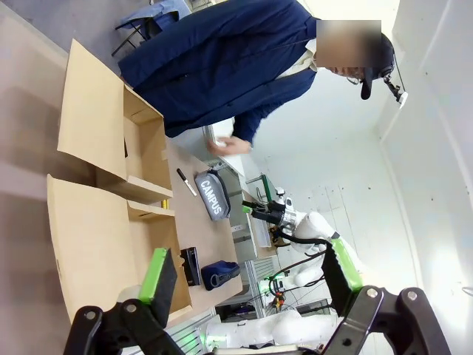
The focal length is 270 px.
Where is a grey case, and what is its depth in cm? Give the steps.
Position in the image: (211, 185)
Opposite edges: (204, 171), (224, 218)
Apparent size = sqrt((224 - 204)^2 + (218 - 171)^2) = 51 px
True size: about 21.9 cm
Depth = focal length * true size / apparent size = 270 * 21.9 / 51 = 115.9 cm
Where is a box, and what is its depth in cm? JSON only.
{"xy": [106, 118], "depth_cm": 45.5}
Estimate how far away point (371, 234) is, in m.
3.281
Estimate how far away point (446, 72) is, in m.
1.748
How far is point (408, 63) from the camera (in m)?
2.319
